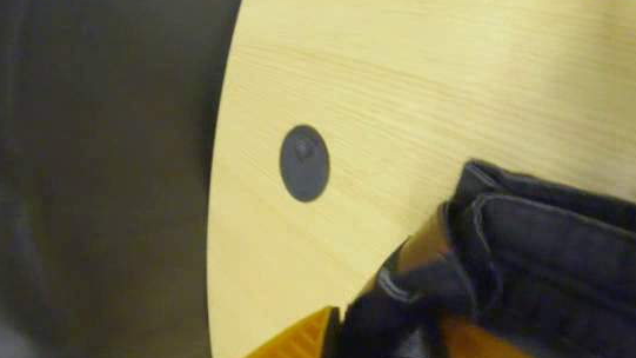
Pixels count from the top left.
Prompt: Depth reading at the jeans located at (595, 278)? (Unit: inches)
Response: 4.2

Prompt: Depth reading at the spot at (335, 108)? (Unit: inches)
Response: 8.6

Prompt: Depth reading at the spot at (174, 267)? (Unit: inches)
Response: 13.5

